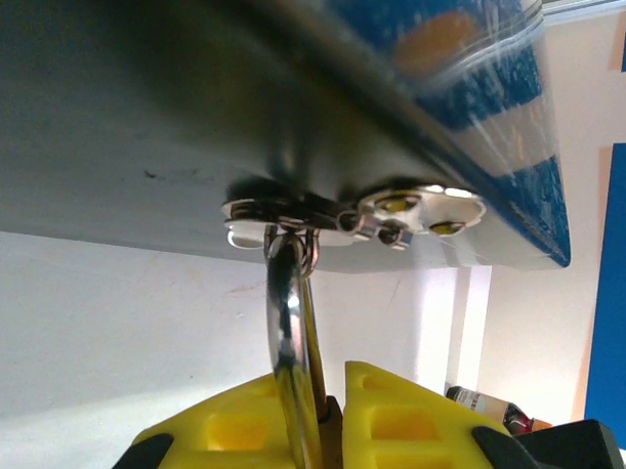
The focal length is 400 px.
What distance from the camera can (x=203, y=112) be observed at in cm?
4.3

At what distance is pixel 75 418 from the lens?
0.126 meters

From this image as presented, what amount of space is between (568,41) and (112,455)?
2.606 feet

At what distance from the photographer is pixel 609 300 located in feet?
1.809

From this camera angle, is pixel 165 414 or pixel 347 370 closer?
pixel 347 370

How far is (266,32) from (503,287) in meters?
0.676

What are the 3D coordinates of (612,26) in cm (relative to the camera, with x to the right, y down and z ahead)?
(45.9, -32.0, 60.8)

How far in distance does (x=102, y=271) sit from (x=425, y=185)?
11.1 cm

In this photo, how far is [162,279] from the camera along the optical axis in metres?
0.147

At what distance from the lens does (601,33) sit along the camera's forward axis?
613 mm

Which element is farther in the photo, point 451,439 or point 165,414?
point 165,414

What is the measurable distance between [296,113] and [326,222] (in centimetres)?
2.9

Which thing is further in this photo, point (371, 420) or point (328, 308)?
point (328, 308)

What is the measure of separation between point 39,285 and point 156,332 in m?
0.044

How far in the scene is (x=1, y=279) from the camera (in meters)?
0.108

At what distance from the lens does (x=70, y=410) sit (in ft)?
0.409

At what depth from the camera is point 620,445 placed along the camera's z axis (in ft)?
1.710

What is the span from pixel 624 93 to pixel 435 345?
1.635 feet

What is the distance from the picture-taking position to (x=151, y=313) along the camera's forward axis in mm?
144

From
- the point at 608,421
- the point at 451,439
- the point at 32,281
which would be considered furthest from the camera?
the point at 608,421

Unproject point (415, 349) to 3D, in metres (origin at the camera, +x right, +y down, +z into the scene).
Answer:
(0.091, 0.102, 0.356)

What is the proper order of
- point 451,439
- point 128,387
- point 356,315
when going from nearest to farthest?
point 451,439, point 128,387, point 356,315

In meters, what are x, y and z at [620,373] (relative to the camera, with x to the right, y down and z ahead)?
(0.412, 0.186, 0.532)
